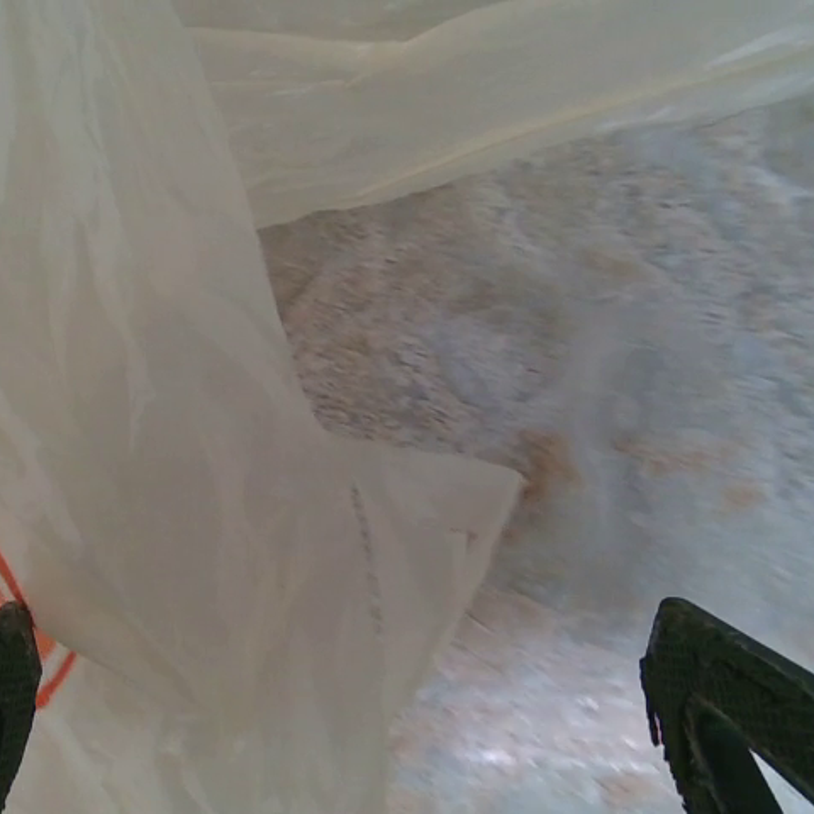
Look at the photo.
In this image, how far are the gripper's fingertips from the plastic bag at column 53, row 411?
Something like 8.2 centimetres.
